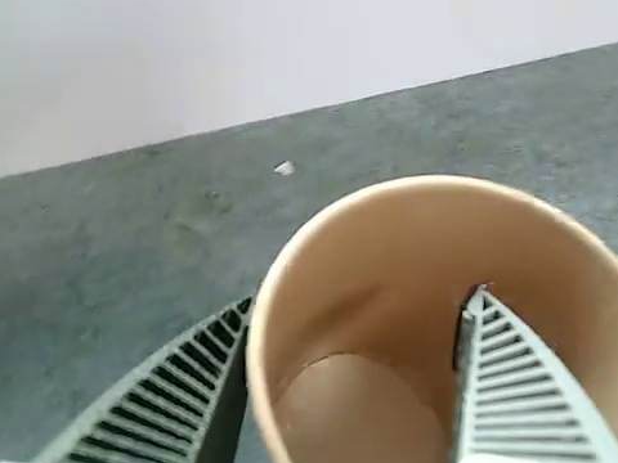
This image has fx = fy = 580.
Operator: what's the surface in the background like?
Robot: Dark grey, slightly mottled surface
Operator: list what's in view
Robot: Peach-colored cup, two ribbed gripper fingers, small white bit, grey surface, pale area behind
Operator: Quick one: depth of the point located at <197, 17>, in millimetres? A rough figure will do. Number only.
Robot: 377
Operator: Which lies at the greater depth: the spot at pixel <9, 363> or the spot at pixel <170, 88>?
Robot: spot at pixel <170, 88>
Operator: how far is the spot at pixel <159, 156> from the point located at <197, 17> in real life
Give it in millimetres. A rough figure will do. Number only.
Robot: 97
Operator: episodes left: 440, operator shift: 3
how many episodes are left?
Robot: There are 440 episodes left.
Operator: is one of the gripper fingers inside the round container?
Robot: Yes, the right finger is inside it.
